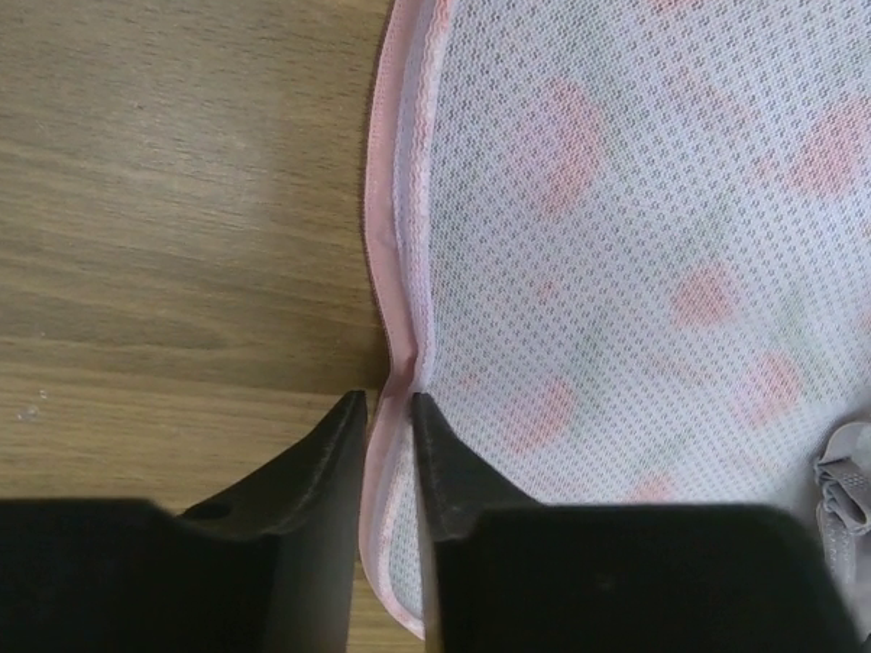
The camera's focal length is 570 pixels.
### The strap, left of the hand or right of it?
Right

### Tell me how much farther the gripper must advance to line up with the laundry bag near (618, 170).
~30 mm

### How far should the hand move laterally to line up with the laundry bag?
54 mm to the right

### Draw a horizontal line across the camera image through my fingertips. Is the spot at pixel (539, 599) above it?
No

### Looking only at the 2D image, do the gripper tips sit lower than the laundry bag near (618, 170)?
Yes

